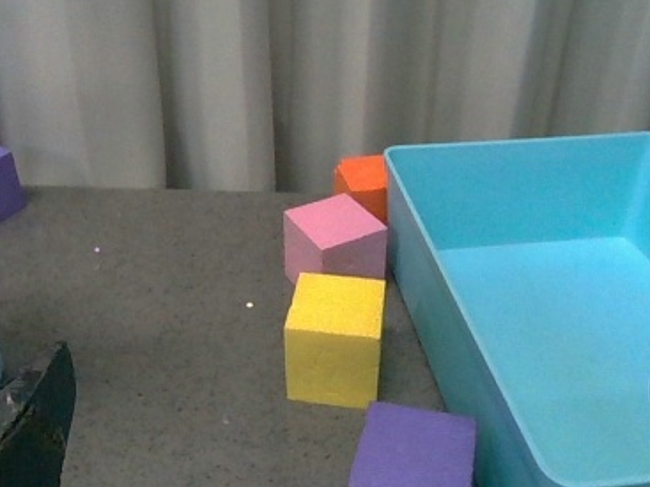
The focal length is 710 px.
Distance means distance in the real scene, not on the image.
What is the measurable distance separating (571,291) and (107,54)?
1.431 feet

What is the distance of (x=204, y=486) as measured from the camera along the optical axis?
40.5 cm

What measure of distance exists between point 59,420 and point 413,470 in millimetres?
276

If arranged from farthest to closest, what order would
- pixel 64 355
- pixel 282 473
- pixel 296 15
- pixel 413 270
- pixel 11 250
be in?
1. pixel 296 15
2. pixel 11 250
3. pixel 413 270
4. pixel 282 473
5. pixel 64 355

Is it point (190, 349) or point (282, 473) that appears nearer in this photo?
point (282, 473)

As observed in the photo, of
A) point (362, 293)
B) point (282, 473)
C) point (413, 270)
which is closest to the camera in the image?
point (282, 473)

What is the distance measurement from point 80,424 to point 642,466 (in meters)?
0.337

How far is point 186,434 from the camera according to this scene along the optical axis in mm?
435

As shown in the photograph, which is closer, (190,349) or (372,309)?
(372,309)

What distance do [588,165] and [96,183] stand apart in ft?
1.494

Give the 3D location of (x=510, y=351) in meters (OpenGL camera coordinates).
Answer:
(0.129, -0.075, -0.502)

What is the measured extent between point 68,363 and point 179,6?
57.2 centimetres

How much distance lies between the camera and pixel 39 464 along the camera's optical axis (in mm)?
89

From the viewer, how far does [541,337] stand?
0.514 m

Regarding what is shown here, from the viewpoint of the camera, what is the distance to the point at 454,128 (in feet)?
2.316

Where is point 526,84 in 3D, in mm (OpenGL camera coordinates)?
(185, 147, -649)

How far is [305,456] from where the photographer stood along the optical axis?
424 mm

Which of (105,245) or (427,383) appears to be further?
(105,245)

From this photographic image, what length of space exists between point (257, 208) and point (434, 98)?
212mm

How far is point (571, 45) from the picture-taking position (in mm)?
675

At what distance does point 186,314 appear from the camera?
52.9cm

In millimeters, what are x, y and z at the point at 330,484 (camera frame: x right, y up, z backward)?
(3, -136, -408)

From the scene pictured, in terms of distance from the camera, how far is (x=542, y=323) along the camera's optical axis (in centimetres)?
52.7
